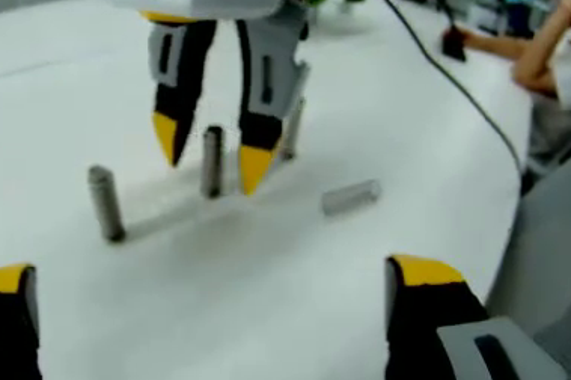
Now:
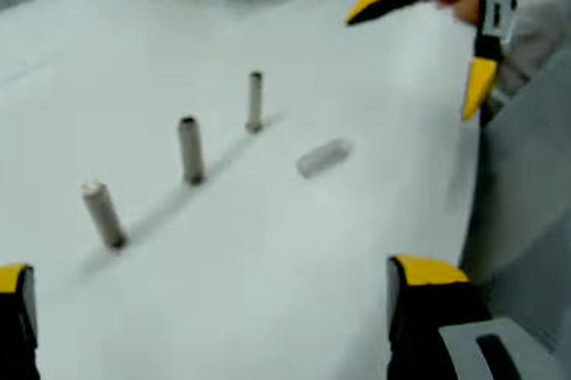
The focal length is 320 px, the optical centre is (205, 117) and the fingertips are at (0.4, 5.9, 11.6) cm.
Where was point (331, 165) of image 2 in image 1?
[357, 207]
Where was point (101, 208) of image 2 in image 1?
[105, 195]
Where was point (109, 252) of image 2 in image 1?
[108, 244]
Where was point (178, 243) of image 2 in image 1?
[179, 251]
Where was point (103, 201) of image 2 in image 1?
[107, 188]
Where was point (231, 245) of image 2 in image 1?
[233, 266]
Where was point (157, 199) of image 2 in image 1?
[168, 203]
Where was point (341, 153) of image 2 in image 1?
[370, 196]
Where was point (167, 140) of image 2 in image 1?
[192, 147]
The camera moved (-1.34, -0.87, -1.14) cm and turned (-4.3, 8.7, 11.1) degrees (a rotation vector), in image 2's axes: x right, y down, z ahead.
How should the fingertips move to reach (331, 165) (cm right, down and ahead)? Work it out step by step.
Same point in image 1: (357, 207)
Lens distortion: too large to triangulate
Estimated depth: about 25.6 cm
Right of the camera: about 10.7 cm
Down from the camera: about 4.1 cm
Offset = (right, down, depth) - fingertips = (10.7, 4.1, 25.6) - (0.4, 5.9, 11.6) = (10.3, -1.8, 14.0) cm
If I closed now, would that point be between the fingertips? no
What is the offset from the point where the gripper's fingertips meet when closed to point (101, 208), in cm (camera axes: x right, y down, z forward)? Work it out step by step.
Same point in image 1: (105, 195)
Lens distortion: small
Without the rotation = (105, 195) rotated by (4.3, -8.7, -11.1) degrees = (67, 197)
Shift in x = 67 - 101 = -34 px
Pixels from centre = 67 - 205 = -138 px
Depth = (focal length * move right - pixels from centre * move ahead) / shift = (320 * (-1.34) - (-138) * (-1.14)) / (-34) = (-428.8 - 157.32) / (-34) = -586.12 / (-34) = 17.2 cm
Right of the camera: about -6.0 cm
Down from the camera: about 5.2 cm
Offset = (right, down, depth) - fingertips = (-6.0, 5.2, 17.2) - (0.4, 5.9, 11.6) = (-6.4, -0.7, 5.6) cm
If I closed now, would that point be between the fingertips? no
